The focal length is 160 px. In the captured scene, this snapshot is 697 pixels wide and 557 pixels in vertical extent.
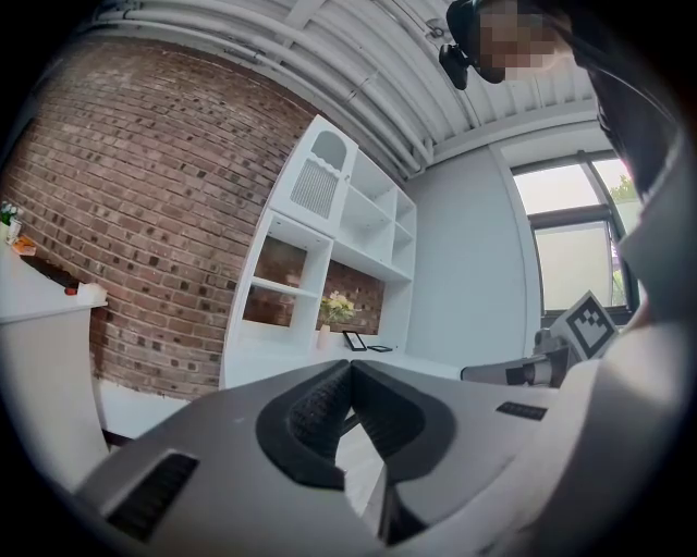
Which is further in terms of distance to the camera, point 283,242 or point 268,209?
point 283,242

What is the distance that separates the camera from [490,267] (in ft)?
3.126

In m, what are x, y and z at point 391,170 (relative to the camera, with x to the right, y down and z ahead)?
(0.502, -1.216, 1.652)

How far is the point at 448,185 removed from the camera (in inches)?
53.68

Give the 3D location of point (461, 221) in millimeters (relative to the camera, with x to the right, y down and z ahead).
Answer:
(967, -471, 1198)

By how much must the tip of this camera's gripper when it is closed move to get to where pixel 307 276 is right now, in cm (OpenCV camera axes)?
(-19.1, -5.2, 63.3)

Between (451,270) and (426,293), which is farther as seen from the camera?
(426,293)

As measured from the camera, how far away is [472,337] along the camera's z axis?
927 millimetres

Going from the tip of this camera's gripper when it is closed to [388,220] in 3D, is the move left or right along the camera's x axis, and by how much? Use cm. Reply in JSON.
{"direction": "right", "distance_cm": 24.9}

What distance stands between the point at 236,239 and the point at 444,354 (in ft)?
4.850

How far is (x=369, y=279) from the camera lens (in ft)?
4.177

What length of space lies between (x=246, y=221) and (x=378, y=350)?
104.0cm

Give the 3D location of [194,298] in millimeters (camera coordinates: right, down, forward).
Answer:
(-660, 96, 555)

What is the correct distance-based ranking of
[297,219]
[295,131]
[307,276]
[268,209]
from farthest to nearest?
[295,131] → [307,276] → [297,219] → [268,209]

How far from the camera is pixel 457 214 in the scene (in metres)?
1.231

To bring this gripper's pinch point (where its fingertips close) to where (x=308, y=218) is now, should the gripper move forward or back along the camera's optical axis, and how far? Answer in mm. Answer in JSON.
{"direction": "forward", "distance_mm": 489}

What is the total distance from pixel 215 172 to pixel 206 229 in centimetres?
30.3

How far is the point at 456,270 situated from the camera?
114.2 centimetres

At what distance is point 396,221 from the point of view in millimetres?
1318

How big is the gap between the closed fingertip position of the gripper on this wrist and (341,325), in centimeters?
99.5

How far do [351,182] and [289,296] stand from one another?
0.857m

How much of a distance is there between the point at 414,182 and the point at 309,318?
192.6cm

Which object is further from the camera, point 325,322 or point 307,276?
point 325,322

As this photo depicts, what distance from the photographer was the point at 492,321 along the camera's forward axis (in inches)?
33.74

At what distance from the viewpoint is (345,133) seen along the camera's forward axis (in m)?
1.211

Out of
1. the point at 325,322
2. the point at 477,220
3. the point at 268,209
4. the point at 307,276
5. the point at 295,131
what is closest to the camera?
the point at 268,209

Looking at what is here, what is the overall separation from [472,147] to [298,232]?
1.910m
